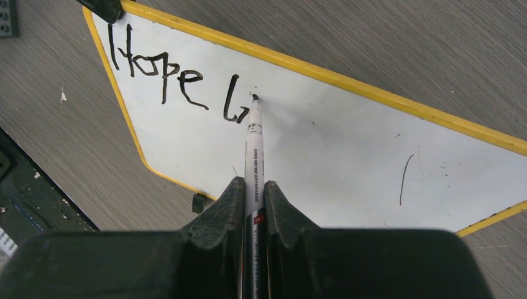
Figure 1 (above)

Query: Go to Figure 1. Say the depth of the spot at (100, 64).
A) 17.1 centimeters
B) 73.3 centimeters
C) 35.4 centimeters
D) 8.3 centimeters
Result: C
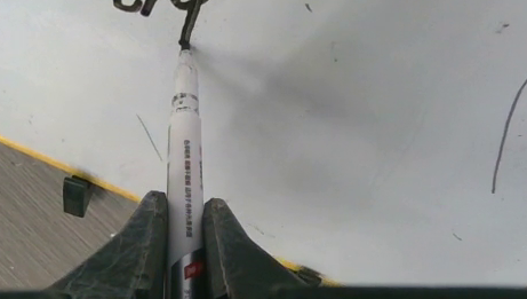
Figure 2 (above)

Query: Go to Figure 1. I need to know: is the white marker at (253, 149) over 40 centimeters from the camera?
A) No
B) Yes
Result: A
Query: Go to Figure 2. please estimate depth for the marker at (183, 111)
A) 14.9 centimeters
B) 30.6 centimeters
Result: A
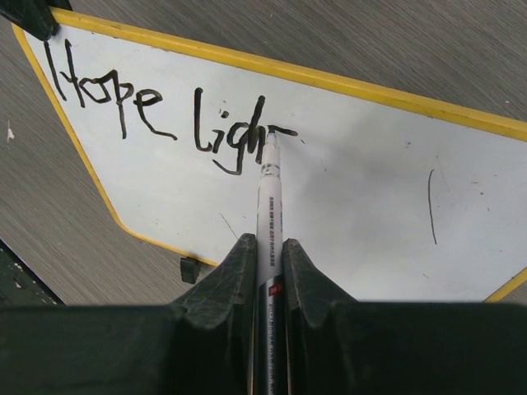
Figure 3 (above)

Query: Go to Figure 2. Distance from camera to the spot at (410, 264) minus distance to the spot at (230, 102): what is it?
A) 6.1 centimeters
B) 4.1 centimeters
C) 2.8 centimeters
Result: A
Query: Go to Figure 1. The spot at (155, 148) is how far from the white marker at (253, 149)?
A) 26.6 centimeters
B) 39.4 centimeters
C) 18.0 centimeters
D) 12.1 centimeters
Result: C
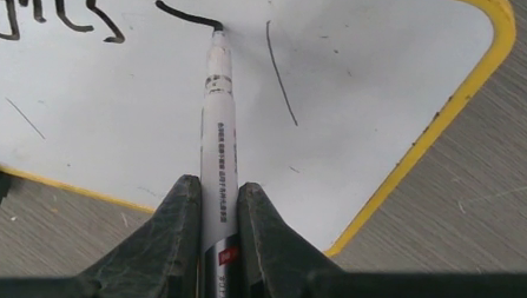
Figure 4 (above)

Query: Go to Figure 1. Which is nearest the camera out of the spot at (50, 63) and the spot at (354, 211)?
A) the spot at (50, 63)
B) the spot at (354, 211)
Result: B
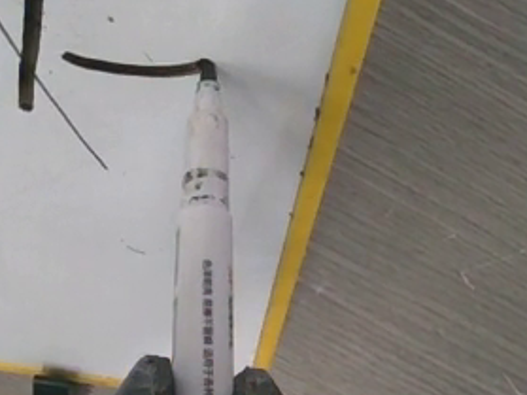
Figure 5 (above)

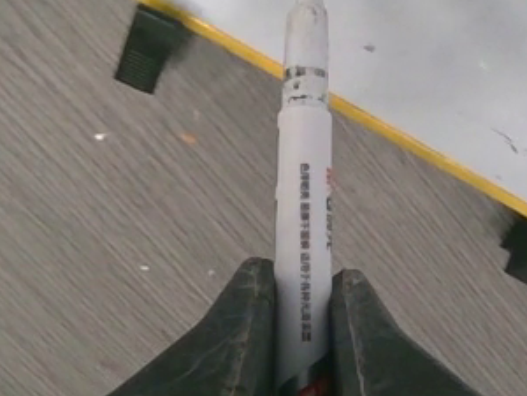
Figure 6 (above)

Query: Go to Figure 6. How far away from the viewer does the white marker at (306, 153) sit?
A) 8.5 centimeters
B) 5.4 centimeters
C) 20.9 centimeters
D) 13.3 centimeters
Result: D
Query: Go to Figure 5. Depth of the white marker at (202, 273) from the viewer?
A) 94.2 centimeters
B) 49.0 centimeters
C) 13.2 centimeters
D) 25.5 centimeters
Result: C
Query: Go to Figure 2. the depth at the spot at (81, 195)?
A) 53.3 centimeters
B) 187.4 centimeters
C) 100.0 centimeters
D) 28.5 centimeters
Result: D
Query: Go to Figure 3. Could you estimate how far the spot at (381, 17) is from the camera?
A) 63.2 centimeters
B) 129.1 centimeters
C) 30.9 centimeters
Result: C
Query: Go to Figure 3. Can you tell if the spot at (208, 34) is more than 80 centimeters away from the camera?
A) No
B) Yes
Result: A
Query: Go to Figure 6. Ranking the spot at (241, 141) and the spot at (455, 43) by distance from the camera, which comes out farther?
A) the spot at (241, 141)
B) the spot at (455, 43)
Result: A
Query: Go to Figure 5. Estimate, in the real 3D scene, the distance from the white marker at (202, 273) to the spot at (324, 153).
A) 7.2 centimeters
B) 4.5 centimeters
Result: A
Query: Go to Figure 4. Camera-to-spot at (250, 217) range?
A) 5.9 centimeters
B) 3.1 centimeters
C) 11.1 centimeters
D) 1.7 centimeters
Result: C
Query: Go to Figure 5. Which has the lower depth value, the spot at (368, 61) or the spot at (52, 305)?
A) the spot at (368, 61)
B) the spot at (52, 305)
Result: B
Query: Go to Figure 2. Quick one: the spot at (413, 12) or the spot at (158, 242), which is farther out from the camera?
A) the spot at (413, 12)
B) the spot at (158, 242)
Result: A
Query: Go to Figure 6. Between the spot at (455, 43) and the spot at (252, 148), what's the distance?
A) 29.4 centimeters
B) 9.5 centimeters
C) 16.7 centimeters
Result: B
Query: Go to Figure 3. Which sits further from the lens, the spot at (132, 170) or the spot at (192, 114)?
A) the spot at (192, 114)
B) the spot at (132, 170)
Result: B
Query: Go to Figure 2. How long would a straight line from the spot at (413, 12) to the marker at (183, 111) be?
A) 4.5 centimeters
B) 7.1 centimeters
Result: B
